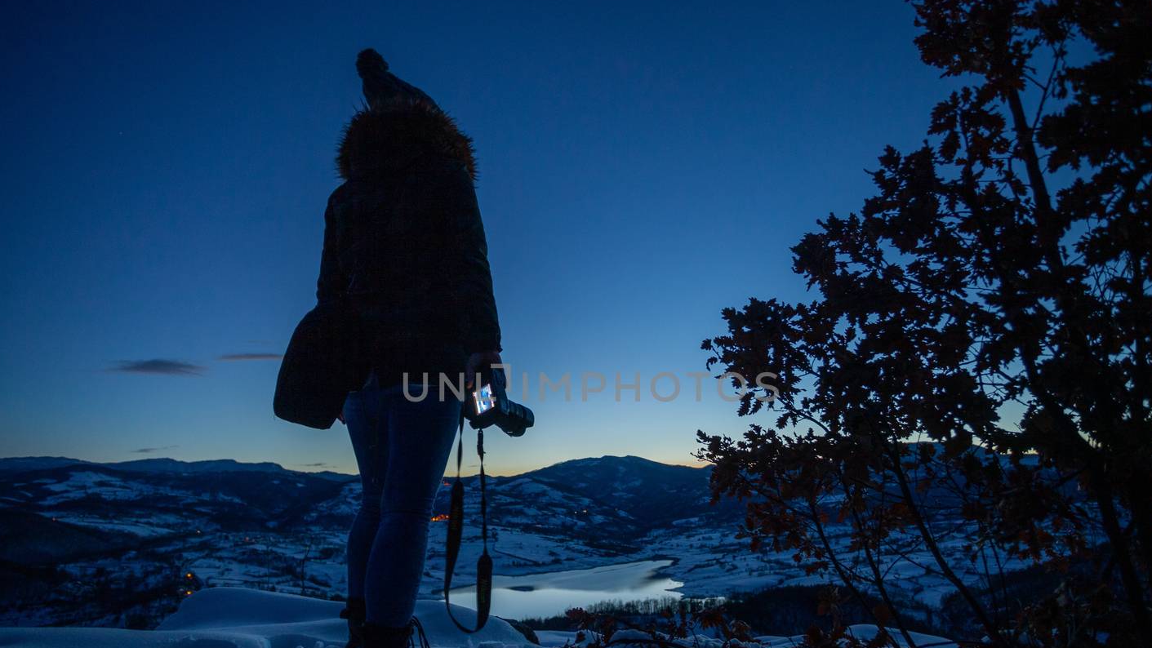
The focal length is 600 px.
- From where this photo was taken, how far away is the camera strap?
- 1.6 metres.
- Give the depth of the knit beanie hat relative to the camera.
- 1.9 metres.
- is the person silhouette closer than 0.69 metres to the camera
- No.
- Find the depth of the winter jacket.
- 1.5 metres.
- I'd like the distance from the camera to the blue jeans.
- 1.4 metres.
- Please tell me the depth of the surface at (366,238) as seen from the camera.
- 1.6 metres.
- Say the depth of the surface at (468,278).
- 1.5 metres.
